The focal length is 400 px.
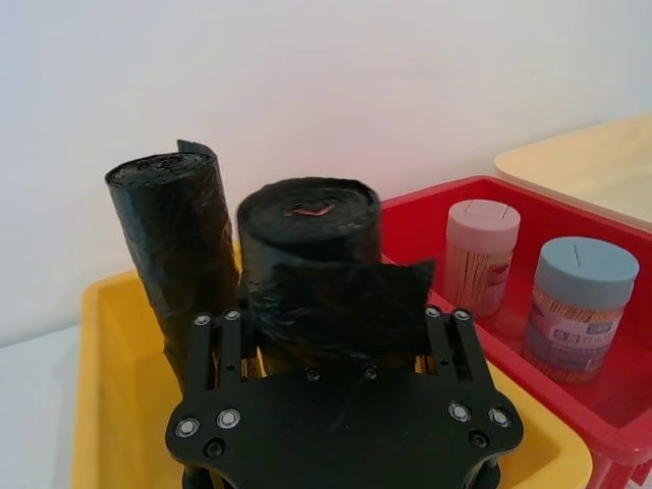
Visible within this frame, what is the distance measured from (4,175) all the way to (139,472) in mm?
234

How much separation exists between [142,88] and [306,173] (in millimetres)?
159

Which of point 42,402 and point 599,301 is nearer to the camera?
point 599,301

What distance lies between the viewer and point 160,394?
0.269 metres

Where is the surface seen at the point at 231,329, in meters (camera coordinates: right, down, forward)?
(-0.034, 0.028, 0.142)

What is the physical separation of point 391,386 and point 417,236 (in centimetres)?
27.4

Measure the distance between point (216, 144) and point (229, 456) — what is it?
0.988 feet

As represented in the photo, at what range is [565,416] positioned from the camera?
16.0cm

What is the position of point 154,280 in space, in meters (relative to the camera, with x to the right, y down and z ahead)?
(-0.079, 0.014, 0.184)

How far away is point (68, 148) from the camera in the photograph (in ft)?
0.994

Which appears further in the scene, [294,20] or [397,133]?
[397,133]

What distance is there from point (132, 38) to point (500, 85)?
1.258 ft

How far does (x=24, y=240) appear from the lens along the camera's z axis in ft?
1.033

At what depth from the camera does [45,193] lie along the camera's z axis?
308 millimetres

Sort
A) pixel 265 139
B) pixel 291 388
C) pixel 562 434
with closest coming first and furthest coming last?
pixel 291 388, pixel 562 434, pixel 265 139

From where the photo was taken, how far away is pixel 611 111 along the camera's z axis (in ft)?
1.856

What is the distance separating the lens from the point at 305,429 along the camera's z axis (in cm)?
9.8

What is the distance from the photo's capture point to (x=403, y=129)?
1.398ft

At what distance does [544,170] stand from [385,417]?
0.442 m

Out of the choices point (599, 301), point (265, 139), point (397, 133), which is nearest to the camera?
point (599, 301)

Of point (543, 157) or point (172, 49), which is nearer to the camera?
point (172, 49)

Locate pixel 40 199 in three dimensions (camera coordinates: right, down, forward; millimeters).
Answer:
(-222, -39, 308)

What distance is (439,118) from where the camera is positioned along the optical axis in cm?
44.1
